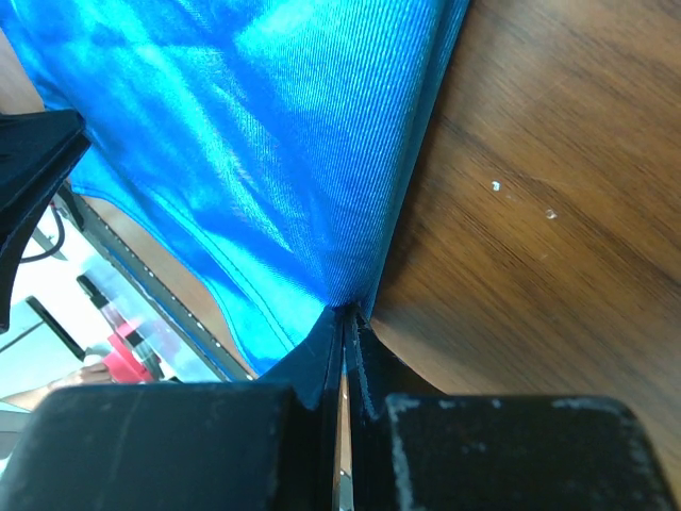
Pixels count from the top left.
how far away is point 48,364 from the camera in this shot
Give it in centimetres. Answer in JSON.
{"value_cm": 218.8}

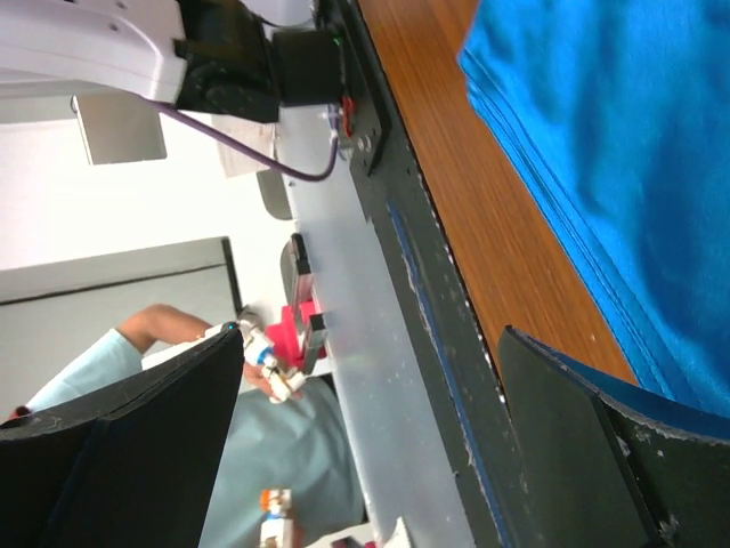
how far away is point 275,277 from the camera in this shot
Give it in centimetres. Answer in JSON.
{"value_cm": 245.0}

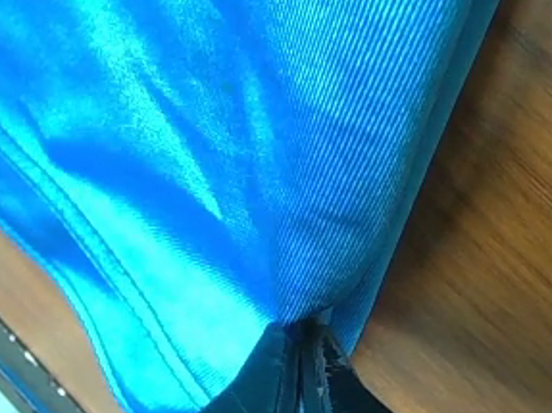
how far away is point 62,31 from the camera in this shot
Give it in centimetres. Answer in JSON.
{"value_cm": 16.7}

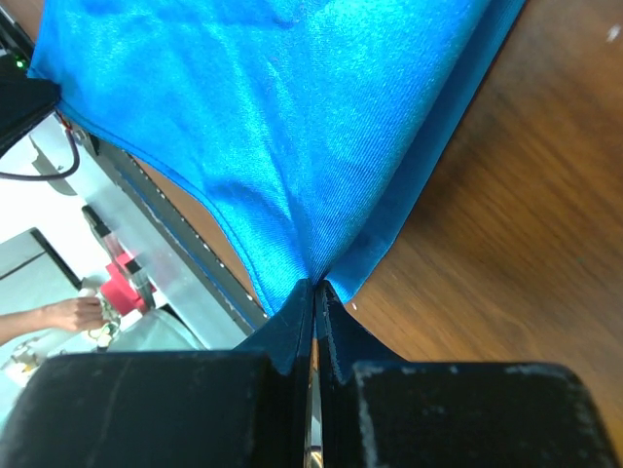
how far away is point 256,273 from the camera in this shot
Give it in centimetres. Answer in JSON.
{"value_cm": 18.7}

